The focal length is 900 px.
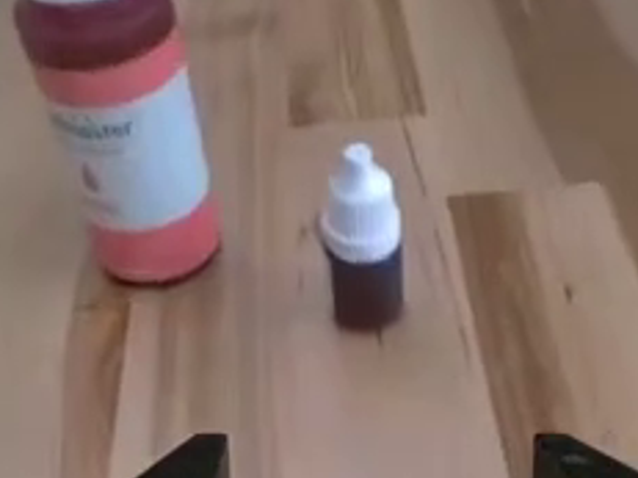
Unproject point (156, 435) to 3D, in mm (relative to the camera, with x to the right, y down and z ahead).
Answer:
(-37, 45, 201)

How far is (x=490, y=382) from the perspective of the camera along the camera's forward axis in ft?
0.675

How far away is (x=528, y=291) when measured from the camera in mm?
226

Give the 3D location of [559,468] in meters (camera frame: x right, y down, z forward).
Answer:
(0.025, 0.024, 0.092)

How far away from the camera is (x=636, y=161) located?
260 mm

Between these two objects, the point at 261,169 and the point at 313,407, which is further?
the point at 261,169

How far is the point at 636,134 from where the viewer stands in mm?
270

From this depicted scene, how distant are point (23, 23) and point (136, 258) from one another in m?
0.064

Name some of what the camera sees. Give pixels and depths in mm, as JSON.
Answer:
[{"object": "small bottle", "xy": [365, 239], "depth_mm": 198}, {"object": "pink bottle", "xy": [111, 62], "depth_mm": 191}]

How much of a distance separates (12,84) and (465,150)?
16.1 centimetres

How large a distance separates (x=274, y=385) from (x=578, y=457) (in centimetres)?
12.2

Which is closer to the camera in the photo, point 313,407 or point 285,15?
point 313,407

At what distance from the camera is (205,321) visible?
0.227m

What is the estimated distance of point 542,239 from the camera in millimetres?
240

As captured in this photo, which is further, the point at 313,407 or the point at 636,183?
the point at 636,183

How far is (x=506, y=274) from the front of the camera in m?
0.230

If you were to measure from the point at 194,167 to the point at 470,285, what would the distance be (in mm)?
76

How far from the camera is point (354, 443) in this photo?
0.195 m
